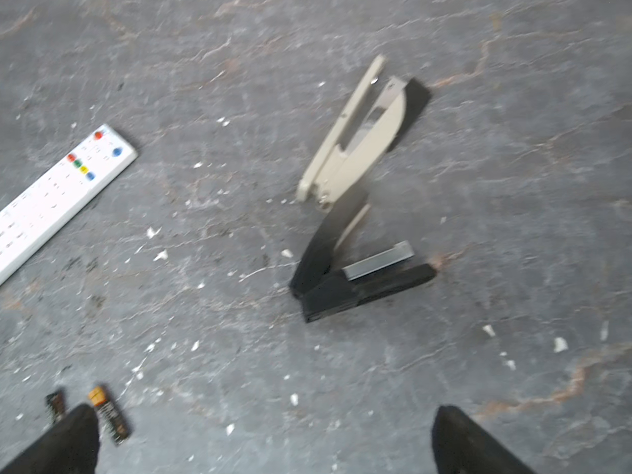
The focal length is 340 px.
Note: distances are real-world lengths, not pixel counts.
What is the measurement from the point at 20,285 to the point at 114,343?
11.1 centimetres

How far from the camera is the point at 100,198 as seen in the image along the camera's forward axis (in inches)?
12.11

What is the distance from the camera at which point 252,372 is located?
25.9 cm

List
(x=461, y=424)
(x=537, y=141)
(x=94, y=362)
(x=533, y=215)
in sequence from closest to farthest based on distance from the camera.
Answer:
(x=461, y=424), (x=94, y=362), (x=533, y=215), (x=537, y=141)

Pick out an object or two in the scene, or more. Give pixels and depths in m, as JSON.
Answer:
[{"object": "stapler", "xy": [356, 146], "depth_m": 0.299}]

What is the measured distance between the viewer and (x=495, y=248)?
301mm

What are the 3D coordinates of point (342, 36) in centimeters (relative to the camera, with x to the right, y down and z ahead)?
(2.7, -20.9, 38.1)

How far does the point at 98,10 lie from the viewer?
0.39 meters

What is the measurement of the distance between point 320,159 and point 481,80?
19.5cm

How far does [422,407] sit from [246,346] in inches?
5.21

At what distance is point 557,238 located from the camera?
306mm

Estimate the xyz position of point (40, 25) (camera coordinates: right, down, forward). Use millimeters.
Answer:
(-354, -256, 385)

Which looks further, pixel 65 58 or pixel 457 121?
pixel 65 58

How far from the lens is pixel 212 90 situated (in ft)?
1.16

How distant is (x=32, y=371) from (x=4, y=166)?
20.8cm

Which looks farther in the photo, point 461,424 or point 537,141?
point 537,141

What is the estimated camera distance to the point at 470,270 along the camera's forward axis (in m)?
0.29

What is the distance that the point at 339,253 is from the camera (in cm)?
29.3
